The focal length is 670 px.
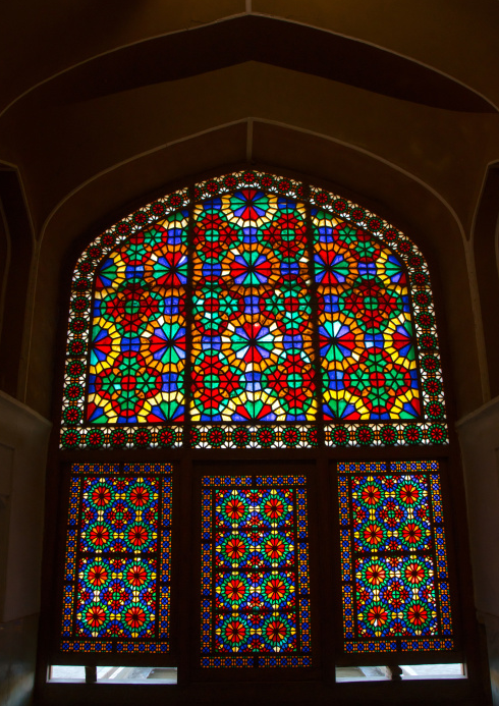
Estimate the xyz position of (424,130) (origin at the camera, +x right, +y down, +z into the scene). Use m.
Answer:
(1.28, -1.62, 4.88)

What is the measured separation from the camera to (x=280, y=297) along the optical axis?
214 inches

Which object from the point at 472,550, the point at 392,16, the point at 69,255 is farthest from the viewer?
the point at 69,255

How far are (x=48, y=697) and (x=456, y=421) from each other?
11.4ft

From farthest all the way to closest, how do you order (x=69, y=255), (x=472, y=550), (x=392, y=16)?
(x=69, y=255) → (x=472, y=550) → (x=392, y=16)

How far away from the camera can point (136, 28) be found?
13.4 ft

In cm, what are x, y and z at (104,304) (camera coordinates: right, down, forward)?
(-118, -40, 545)

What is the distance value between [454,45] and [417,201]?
1535 millimetres

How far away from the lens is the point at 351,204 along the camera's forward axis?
5.75 meters

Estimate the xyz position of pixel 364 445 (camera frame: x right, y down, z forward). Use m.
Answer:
(0.86, 0.70, 5.02)

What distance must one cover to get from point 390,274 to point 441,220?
584mm

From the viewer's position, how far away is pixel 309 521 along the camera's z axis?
4882mm

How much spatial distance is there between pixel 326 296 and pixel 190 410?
56.5 inches

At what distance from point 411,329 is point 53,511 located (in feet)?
10.1

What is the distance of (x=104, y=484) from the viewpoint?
4973 millimetres

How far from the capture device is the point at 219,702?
4514 millimetres

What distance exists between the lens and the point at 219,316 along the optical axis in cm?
536

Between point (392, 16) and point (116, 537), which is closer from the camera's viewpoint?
point (392, 16)

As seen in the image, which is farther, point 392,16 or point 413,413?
point 413,413

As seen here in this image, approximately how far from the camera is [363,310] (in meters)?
5.41

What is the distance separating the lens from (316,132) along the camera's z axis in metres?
5.24

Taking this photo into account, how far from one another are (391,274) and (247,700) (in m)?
3.38
